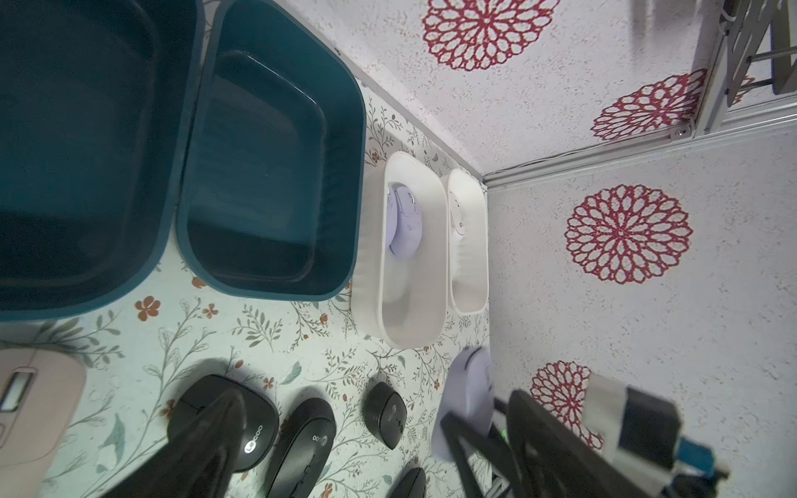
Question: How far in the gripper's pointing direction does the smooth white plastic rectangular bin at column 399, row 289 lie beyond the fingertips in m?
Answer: 0.312

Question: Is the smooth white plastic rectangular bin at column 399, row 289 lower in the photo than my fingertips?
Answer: No

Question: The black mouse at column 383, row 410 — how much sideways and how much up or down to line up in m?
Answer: right 0.006, down 0.260

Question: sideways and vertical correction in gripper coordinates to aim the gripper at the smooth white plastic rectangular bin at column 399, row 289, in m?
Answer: right 0.033, down 0.174

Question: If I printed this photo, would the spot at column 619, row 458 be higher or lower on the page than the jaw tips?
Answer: Lower

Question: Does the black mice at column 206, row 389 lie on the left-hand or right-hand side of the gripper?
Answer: left

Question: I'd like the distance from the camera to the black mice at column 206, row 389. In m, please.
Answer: 0.232

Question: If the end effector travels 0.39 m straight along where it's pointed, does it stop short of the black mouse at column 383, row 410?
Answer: No

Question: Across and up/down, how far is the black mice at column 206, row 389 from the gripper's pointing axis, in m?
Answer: left 0.144, down 0.116

